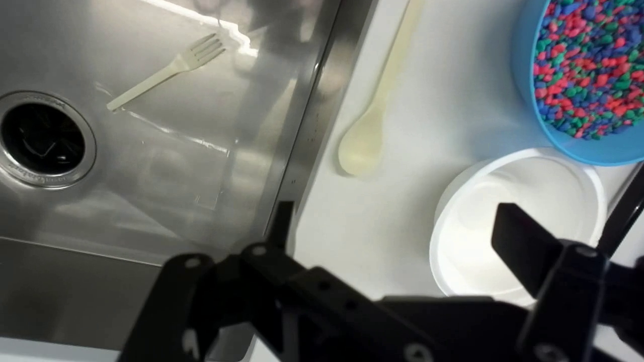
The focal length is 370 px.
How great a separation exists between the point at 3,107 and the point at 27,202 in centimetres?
11.7

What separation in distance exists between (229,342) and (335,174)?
9.45 inches

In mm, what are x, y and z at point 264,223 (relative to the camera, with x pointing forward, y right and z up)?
(518, -85, -59)

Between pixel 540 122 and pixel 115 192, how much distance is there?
0.466 m

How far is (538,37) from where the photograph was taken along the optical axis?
253 mm

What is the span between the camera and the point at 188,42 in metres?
0.410

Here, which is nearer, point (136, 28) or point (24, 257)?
point (136, 28)

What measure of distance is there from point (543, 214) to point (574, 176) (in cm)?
5.7

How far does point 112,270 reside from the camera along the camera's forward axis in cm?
48.7

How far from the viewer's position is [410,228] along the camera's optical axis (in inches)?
13.70

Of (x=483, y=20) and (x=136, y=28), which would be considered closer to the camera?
(x=483, y=20)

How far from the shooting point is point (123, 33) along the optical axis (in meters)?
0.396

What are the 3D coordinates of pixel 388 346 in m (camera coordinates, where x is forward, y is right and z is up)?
(0.070, 0.012, -0.031)

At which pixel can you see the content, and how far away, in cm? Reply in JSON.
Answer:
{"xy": [593, 71], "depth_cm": 27.9}

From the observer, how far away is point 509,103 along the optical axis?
0.313 m

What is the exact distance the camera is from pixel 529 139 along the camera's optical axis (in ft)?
1.077

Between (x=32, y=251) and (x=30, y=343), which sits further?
(x=32, y=251)

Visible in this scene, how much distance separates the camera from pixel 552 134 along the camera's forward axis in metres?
0.281
